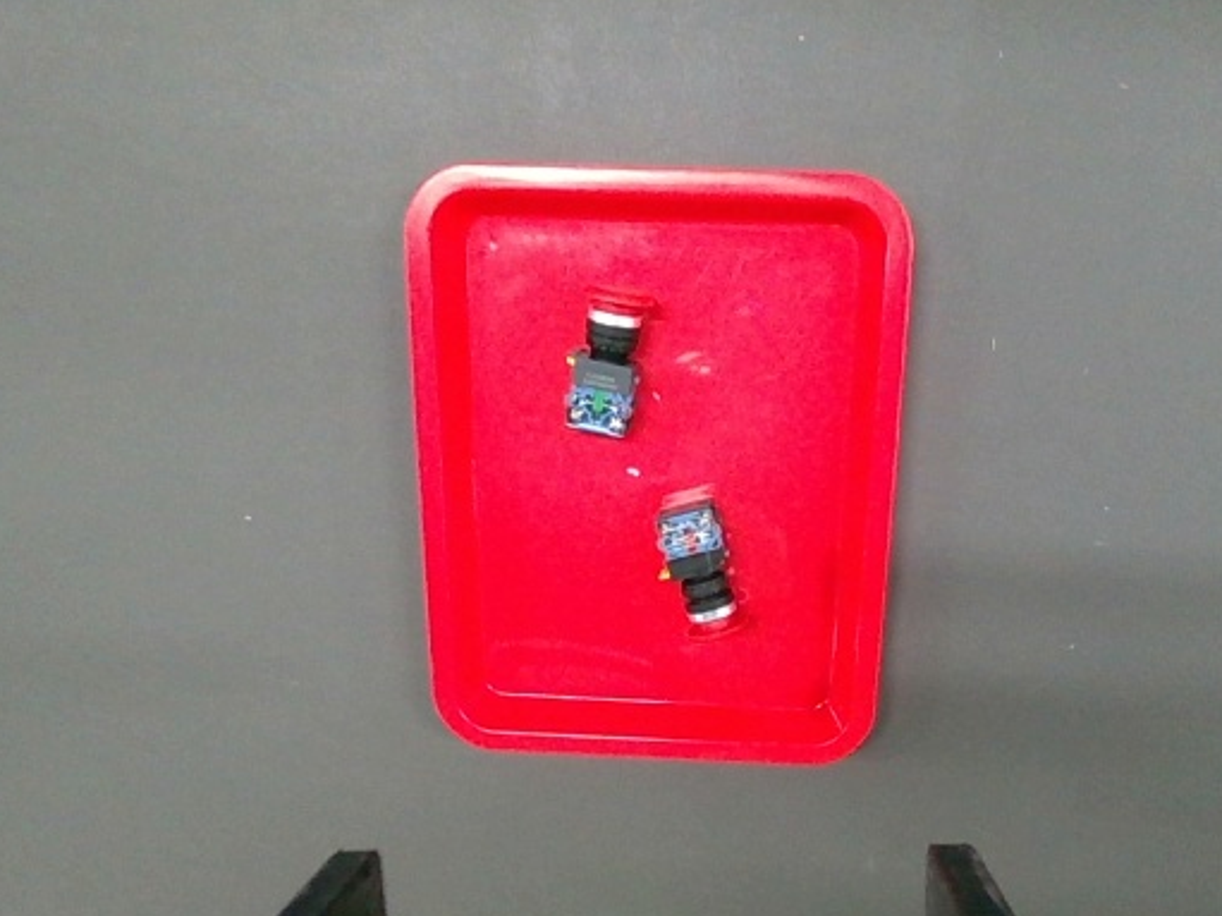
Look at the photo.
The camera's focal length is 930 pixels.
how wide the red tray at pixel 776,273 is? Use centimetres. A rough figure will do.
27cm.

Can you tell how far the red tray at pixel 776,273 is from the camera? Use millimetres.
506mm.

